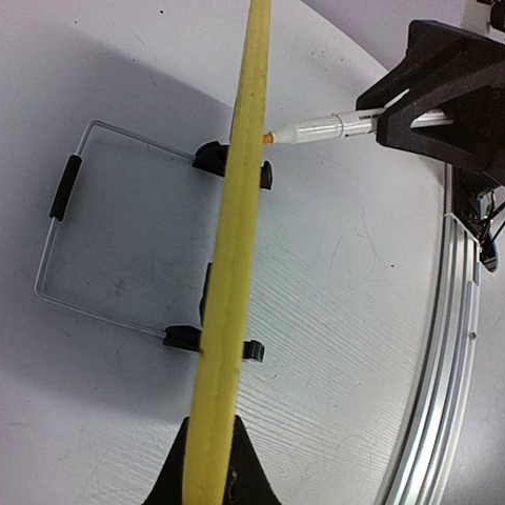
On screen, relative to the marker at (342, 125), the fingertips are lower.
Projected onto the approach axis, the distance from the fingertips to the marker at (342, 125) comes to 7 cm.
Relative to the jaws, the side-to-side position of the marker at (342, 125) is 5 cm to the right.
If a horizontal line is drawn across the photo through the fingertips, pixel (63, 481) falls below it.
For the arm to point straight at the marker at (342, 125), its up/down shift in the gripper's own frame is 7 cm up.
